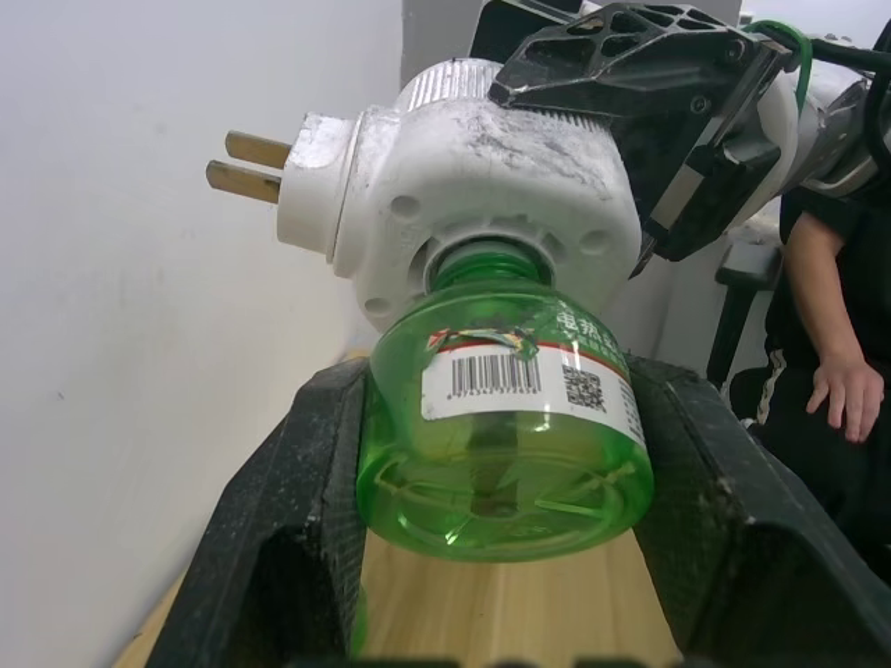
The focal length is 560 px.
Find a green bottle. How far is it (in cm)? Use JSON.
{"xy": [506, 451], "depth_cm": 6.2}
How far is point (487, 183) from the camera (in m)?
0.090
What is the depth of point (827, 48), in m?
0.201
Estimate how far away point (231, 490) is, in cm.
6.4
